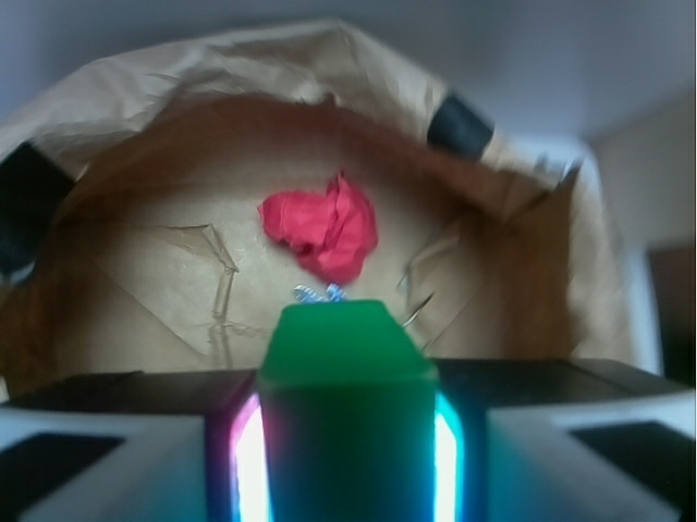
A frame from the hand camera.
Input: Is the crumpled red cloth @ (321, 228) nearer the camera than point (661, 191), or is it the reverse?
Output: crumpled red cloth @ (321, 228)
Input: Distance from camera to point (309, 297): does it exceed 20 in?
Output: no
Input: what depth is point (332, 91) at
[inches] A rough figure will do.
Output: 5
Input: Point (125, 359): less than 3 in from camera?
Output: no
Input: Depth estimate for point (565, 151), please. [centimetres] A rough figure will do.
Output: 22
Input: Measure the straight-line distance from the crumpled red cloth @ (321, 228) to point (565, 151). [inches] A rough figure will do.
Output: 7
